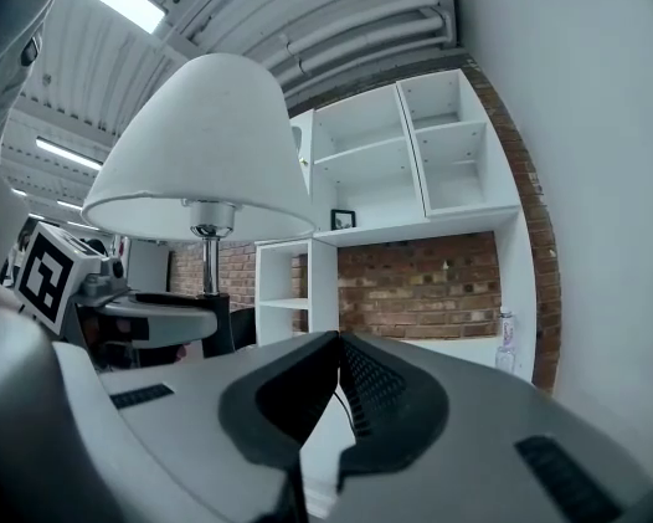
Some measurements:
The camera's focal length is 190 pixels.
real distance point x=456, y=242 to point x=504, y=314 - 14.9 inches.
point x=416, y=143-point x=440, y=201 closer to camera - Point x=416, y=143.
less depth (point x=425, y=353 vs point x=503, y=268) - Point x=425, y=353.
farther of point x=458, y=132 and point x=456, y=242 - Point x=456, y=242.
lens-to-point x=504, y=314 distance - 15.6 inches.
est. distance point x=440, y=201 to point x=458, y=132 - 11.4 inches.
point-to-point distance point x=425, y=353–point x=503, y=268 - 29.3 inches.
